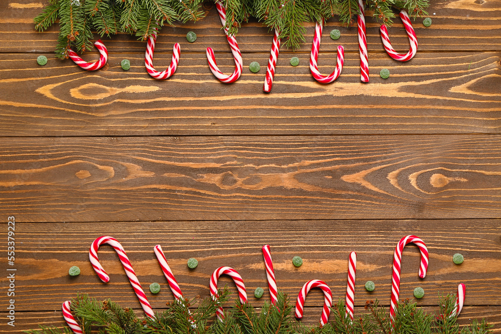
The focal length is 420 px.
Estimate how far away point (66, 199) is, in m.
0.586
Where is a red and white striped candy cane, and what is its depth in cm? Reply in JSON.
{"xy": [398, 268], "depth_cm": 58.6}
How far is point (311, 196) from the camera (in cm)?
59.8
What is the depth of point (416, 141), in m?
0.605
